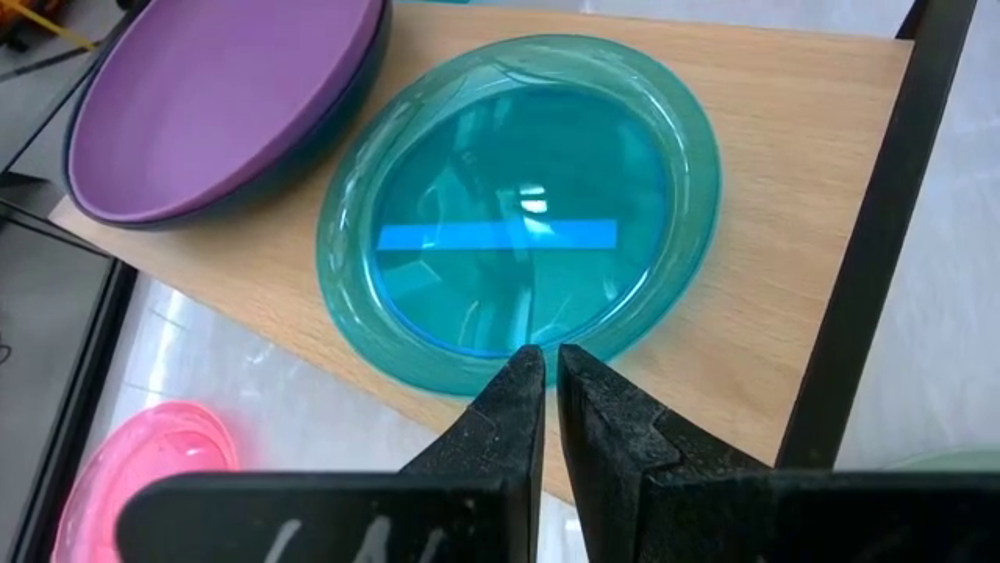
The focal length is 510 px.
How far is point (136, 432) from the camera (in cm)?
40.2
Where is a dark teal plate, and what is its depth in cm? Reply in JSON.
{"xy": [522, 202], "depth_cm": 19.7}
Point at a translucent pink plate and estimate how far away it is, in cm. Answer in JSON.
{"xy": [172, 440], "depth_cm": 39.2}
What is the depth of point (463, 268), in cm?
19.3
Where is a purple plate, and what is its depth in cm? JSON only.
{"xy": [227, 71], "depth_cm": 28.4}
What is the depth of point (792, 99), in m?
0.192
